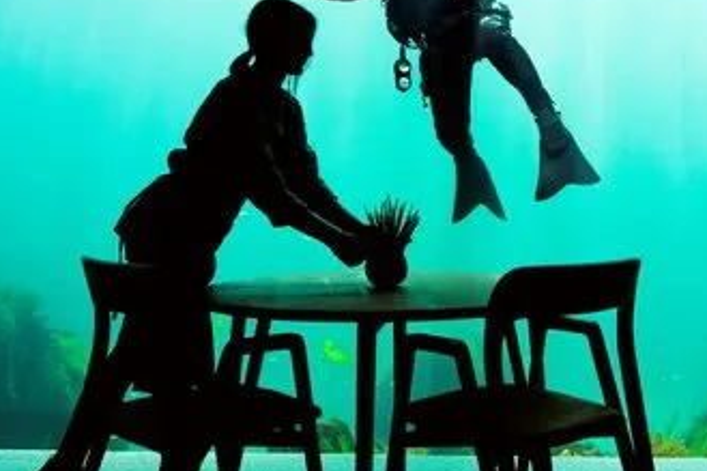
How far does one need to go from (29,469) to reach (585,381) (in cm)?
3077

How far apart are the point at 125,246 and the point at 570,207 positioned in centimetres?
3920

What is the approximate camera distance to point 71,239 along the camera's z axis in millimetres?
53730

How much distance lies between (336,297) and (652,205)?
4681 cm

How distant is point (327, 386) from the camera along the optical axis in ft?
102

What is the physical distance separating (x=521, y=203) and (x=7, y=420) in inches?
1005

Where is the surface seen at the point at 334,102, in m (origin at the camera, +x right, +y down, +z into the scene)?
(-0.71, -5.00, 37.46)

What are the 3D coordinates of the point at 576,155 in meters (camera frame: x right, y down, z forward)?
(1.03, -0.36, 4.53)

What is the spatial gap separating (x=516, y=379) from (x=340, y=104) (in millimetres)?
36215

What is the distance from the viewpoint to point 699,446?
1333cm

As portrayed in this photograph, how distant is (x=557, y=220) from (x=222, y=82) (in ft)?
132

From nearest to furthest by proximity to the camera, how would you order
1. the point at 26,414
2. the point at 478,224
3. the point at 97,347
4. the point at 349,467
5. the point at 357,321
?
the point at 357,321 < the point at 97,347 < the point at 349,467 < the point at 26,414 < the point at 478,224

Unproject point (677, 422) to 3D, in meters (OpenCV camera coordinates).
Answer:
(7.23, 4.15, 22.29)

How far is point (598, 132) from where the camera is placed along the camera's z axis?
37.9m

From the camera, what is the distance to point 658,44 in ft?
118

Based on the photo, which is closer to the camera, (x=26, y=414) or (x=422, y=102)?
(x=422, y=102)

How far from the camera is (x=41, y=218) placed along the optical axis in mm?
55227

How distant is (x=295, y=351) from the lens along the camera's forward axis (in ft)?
9.02

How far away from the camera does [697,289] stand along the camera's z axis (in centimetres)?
4861

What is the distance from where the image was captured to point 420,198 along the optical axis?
3115 cm

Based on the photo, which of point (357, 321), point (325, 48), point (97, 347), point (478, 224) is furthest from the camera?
point (325, 48)

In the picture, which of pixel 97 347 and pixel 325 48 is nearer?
pixel 97 347
